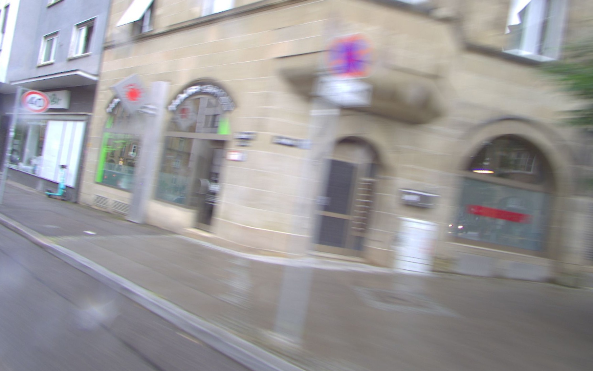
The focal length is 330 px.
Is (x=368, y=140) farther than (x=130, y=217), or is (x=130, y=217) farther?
(x=130, y=217)

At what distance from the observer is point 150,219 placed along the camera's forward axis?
9033 mm

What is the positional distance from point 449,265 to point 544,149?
3.51m

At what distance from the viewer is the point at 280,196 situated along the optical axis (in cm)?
695

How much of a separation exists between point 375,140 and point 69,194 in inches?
439

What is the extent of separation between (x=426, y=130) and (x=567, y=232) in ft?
13.5

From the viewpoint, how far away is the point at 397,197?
732cm

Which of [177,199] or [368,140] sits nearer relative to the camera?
[368,140]

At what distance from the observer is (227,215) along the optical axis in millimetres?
7308

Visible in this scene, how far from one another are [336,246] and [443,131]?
11.2ft

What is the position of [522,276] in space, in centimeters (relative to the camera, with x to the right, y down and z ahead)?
(524, 204, 771)

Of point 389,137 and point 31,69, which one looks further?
point 31,69

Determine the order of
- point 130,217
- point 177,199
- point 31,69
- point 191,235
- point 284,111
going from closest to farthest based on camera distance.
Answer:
point 284,111 < point 191,235 < point 177,199 < point 130,217 < point 31,69

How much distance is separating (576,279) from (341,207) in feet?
18.6

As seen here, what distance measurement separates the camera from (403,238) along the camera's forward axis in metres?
7.08

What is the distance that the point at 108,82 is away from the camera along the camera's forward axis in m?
11.4

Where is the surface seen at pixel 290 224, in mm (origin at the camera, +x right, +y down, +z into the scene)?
(-119, 797, 7013)

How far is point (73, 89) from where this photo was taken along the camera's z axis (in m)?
13.5

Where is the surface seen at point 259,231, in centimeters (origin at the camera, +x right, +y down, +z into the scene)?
(-78, 92, 691)

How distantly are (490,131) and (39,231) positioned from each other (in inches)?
383

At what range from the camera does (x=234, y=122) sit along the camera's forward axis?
297 inches

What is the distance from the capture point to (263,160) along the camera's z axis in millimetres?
6974

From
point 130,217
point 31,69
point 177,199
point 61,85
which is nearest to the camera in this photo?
point 177,199
